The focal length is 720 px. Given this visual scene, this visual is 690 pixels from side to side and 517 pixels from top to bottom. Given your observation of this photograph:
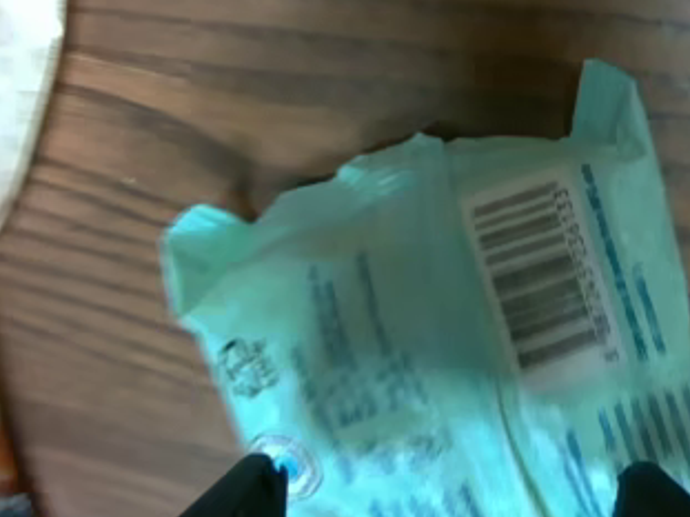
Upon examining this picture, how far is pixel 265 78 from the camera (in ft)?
0.42

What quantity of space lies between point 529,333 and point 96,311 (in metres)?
0.09

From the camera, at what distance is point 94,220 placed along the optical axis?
0.14 m

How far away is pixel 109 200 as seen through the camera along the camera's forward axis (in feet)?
0.47

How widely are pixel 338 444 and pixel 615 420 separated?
0.04 metres

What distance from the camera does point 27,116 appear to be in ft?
0.45

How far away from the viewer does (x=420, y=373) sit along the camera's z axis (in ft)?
0.36

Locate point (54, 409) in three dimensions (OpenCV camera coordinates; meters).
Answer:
(-0.059, 0.031, 0.162)

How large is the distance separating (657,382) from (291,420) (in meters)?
0.06

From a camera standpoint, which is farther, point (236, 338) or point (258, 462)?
point (236, 338)

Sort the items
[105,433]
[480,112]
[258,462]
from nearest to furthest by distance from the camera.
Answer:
[258,462], [480,112], [105,433]

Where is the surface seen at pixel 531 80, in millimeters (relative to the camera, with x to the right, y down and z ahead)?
(30, -29, 113)

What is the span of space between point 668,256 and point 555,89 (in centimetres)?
3.3

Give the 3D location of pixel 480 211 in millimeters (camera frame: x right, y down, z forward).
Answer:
(20, -7, 106)

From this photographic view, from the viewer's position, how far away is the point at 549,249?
105mm

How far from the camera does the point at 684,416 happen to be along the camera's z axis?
0.11 metres

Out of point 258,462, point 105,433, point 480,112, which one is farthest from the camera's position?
point 105,433

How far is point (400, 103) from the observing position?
0.12 metres

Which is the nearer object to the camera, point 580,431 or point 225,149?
point 580,431

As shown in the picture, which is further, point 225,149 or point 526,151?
point 225,149

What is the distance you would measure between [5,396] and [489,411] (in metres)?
0.11

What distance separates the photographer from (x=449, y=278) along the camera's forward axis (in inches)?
4.23

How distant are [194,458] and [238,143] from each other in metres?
0.07
